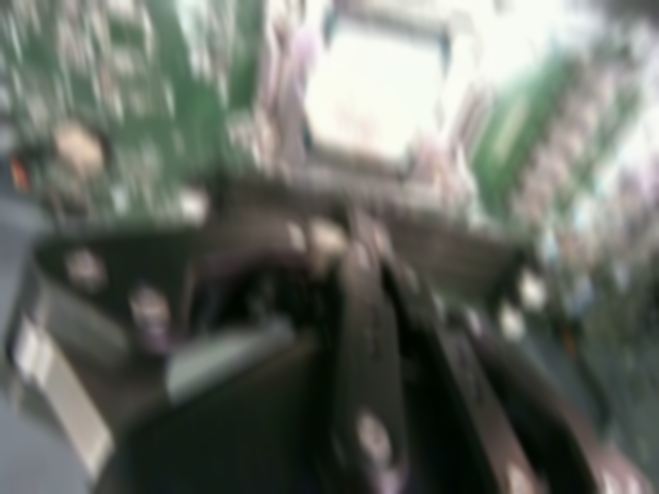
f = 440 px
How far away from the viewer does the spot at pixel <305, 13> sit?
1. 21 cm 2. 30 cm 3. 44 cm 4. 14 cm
4. 14 cm
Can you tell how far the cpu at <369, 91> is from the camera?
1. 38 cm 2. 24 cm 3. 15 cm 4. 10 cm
3. 15 cm
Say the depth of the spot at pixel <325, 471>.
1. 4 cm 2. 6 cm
2. 6 cm
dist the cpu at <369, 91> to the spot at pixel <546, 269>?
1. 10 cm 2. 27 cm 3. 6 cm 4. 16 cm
1. 10 cm
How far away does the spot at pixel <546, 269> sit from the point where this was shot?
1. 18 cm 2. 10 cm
1. 18 cm
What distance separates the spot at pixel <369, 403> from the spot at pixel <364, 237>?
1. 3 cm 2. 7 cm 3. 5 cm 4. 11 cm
2. 7 cm
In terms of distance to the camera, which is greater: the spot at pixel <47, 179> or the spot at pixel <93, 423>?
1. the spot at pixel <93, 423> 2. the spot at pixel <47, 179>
2. the spot at pixel <47, 179>
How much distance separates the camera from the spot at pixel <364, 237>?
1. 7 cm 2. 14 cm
2. 14 cm
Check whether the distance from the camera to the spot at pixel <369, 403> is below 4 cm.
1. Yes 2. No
2. No
